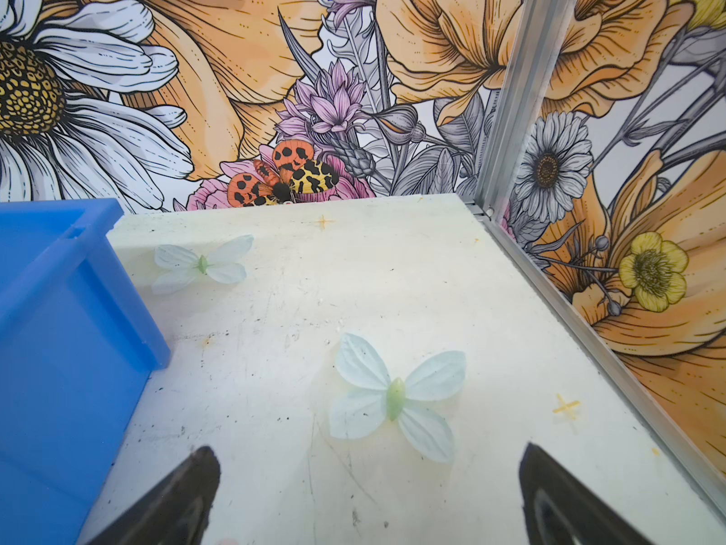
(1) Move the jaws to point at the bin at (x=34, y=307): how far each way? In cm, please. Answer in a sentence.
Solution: Aiming the tool tip at the bin without moving forward requires 14.2 centimeters to the left and 2.1 centimeters up.
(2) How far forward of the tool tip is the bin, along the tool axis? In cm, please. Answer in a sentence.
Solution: The along-axis distance from the fingertips to the bin works out to 5.3 centimeters.
